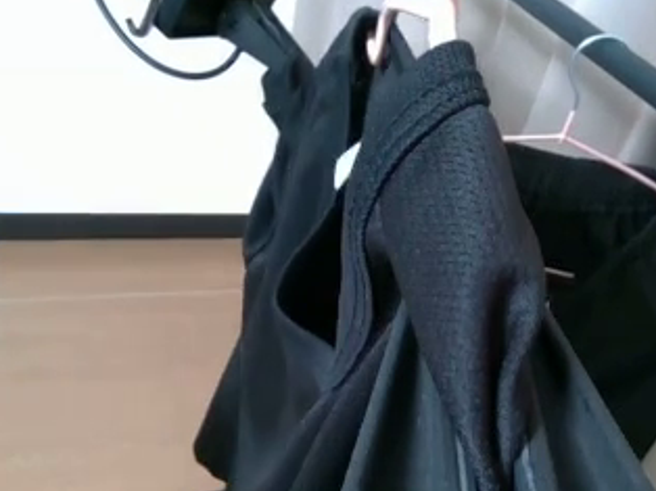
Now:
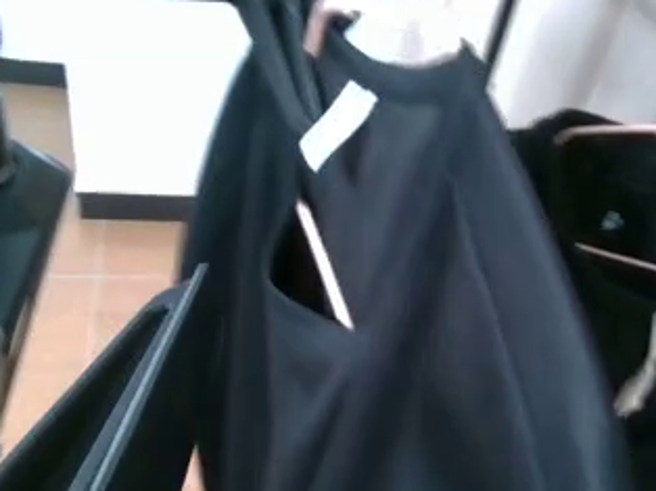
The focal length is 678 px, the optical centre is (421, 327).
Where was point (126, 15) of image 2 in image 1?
[8, 30]
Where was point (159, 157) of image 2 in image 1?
[50, 175]
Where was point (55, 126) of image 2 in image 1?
out of view
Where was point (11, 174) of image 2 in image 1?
out of view
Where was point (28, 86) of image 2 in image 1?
out of view
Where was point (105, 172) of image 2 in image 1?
out of view
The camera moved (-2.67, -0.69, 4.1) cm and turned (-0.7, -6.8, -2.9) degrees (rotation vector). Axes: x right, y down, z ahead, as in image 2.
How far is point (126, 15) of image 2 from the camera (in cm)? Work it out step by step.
Same point in image 1: (8, 30)
Lens distortion: too large to triangulate
Depth by eye ~ 155.2 cm
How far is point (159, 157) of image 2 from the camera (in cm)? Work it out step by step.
Same point in image 1: (50, 175)
Lens distortion: small
Without the rotation = (50, 175) rotated by (0.7, 6.8, 2.9) degrees = (155, 159)
Parallax in x = 155 - 159 = -4 px, too small to triangulate
Depth by eye ~ 178.2 cm
